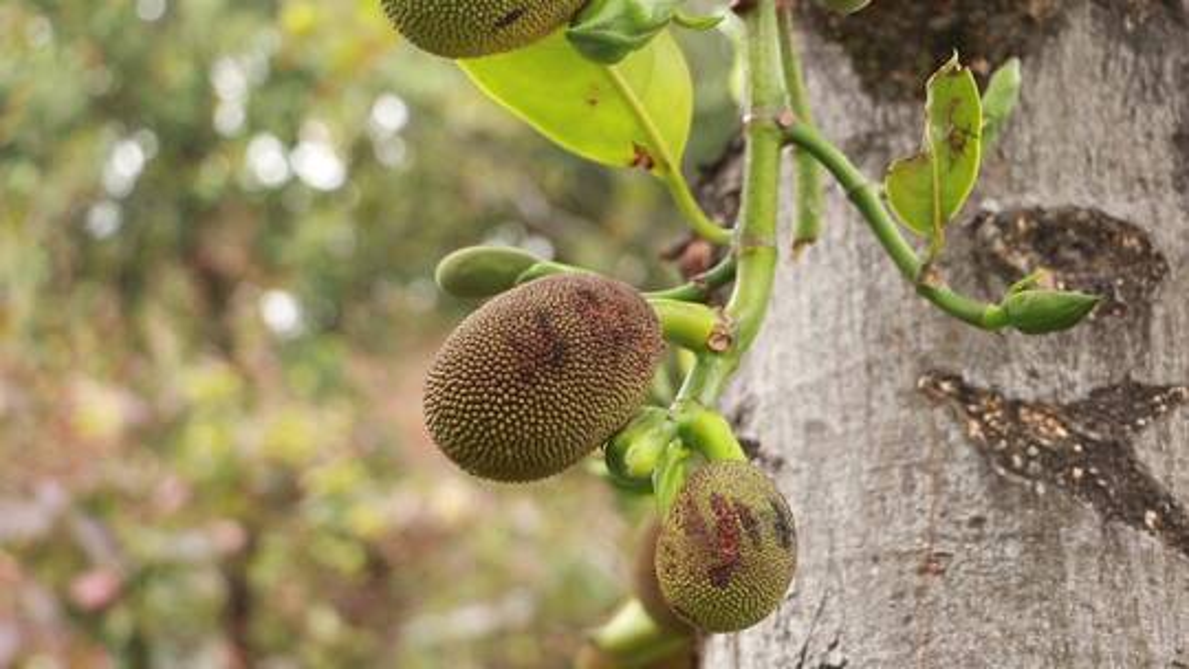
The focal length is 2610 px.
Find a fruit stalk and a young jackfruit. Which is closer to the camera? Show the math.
Fruit stalk: at (890, 229), depth: about 94.6 cm
Young jackfruit: at (542, 377), depth: about 83.2 cm
Depths: 83.2 < 94.6
Closer: young jackfruit
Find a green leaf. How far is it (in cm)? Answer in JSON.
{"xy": [595, 97], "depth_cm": 104.6}
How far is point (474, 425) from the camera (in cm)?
83.8
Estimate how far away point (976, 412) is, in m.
1.002
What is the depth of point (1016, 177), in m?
1.077
